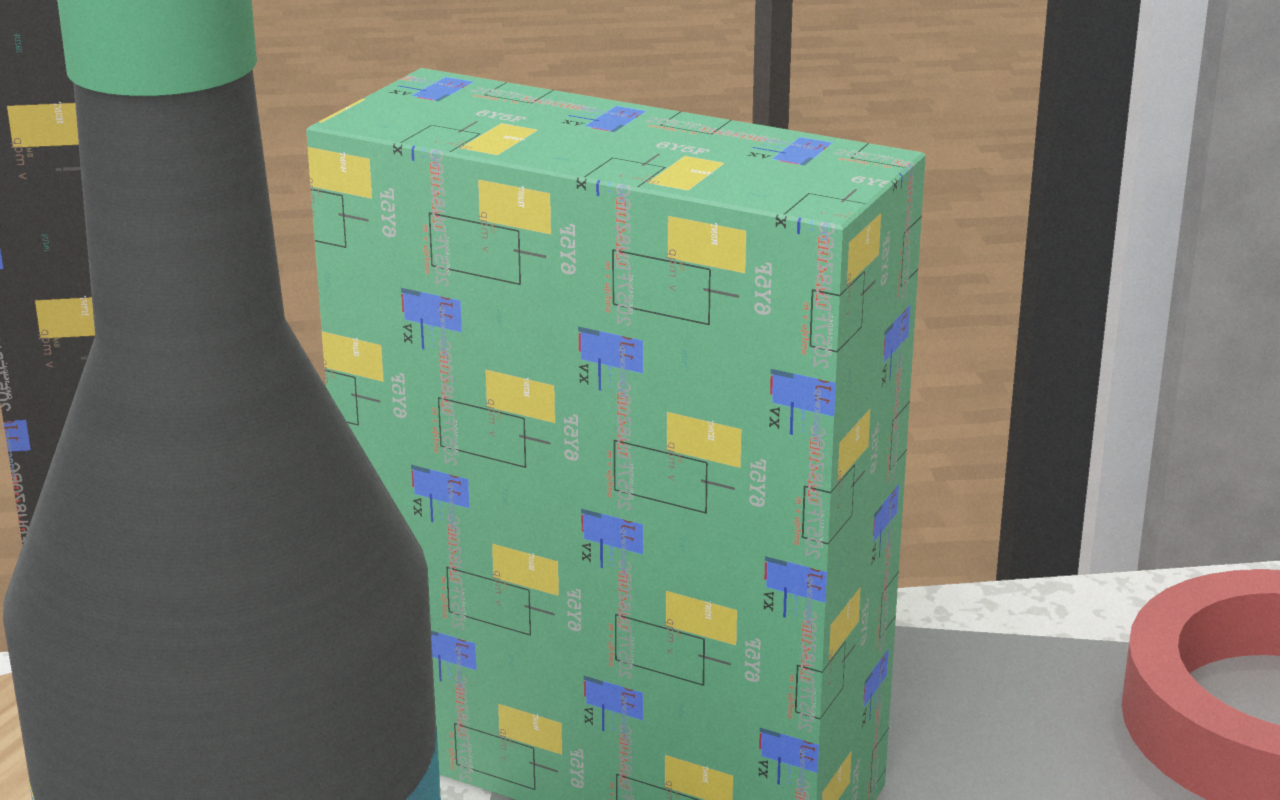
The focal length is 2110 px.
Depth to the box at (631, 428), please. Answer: 549 mm
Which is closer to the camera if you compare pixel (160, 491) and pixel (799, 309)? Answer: pixel (160, 491)
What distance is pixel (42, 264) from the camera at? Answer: 1888 mm
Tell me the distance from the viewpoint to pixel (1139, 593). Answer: 730 mm
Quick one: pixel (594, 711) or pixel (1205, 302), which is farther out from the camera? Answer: pixel (1205, 302)
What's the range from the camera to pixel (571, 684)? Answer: 596 mm
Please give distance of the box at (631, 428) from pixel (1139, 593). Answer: 259 mm
